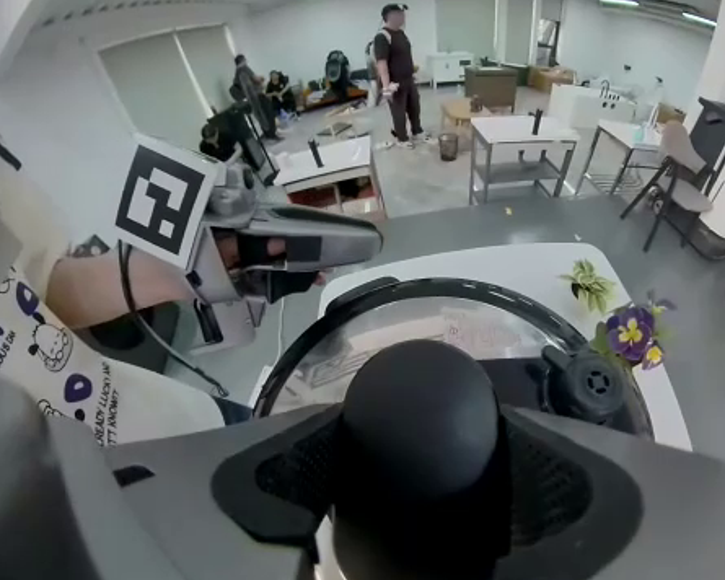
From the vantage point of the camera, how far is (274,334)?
4.828ft

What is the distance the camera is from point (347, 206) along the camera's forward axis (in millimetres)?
1889

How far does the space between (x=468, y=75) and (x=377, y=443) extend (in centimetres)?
492.4

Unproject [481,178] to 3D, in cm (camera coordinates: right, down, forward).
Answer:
(83.1, -82.5, 154.5)

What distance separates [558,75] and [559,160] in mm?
4447

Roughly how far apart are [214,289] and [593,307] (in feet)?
1.462

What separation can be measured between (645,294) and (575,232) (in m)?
0.617

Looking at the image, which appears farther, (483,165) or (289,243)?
(483,165)

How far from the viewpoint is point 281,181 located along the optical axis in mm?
1509

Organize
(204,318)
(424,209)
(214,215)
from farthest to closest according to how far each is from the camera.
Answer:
(424,209), (204,318), (214,215)

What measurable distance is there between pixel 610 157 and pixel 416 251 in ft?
9.257

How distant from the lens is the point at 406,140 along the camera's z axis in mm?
3037

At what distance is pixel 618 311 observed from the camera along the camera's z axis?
188 millimetres

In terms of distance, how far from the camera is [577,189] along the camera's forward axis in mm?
1577

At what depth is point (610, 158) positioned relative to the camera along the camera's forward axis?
171.5 cm

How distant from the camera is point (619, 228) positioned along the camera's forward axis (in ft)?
3.665

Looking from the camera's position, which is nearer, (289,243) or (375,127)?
(289,243)

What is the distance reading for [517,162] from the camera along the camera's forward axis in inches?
61.47

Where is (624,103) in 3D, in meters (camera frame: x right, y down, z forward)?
(4.228, -3.323, 2.020)

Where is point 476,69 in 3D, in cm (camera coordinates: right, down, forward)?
(158.8, -355.4, 281.0)

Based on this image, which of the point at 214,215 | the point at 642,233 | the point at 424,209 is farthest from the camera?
the point at 424,209

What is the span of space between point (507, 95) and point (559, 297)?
468.8 cm

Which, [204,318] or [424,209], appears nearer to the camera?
[204,318]
